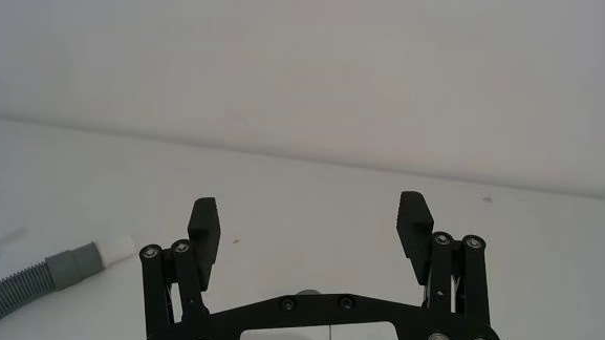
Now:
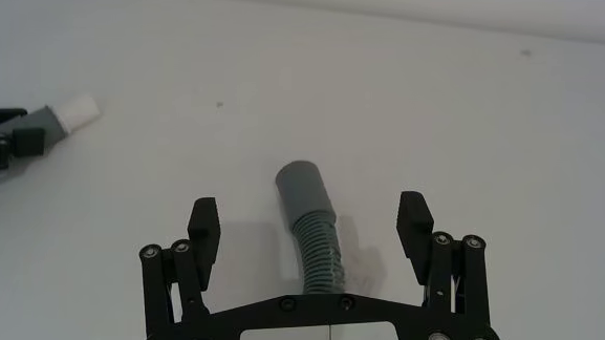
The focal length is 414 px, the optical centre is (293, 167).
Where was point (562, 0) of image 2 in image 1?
[511, 159]
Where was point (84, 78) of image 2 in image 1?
[119, 217]
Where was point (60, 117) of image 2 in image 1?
[101, 251]
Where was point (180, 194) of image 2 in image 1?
hidden
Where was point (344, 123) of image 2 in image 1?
[342, 259]
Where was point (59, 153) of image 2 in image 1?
[95, 283]
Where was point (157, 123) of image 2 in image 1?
hidden
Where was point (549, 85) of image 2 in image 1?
[511, 227]
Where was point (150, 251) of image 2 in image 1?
on the gripper
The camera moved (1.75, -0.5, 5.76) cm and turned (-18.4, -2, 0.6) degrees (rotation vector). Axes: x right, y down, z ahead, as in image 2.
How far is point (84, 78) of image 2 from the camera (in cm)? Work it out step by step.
Match in image 1: (119, 217)
Lens distortion: small
With the camera's turn undone = (119, 217) rotated by (18.4, 2, -0.6) degrees = (134, 85)
Disparity in x = 134 - 84 = 50 px
Pixels from centre = 134 - 293 = -159 px
Depth = (focal length * move right - pixels from centre * move ahead) / disparity = (414 * 1.75 - (-159) * 5.76) / 50 = (724.5 - (-915.84)) / 50 = 1640.34 / 50 = 32.8 cm
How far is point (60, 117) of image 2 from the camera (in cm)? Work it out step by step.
Match in image 1: (101, 251)
Lens distortion: small
With the camera's turn undone = (101, 251) rotated by (18.4, 2, -0.6) degrees = (121, 118)
Disparity in x = 121 - 60 = 61 px
Pixels from centre = 121 - 293 = -172 px
Depth = (focal length * move right - pixels from centre * move ahead) / disparity = (414 * 1.75 - (-172) * 5.76) / 61 = (724.5 - (-990.72)) / 61 = 1715.22 / 61 = 28.1 cm
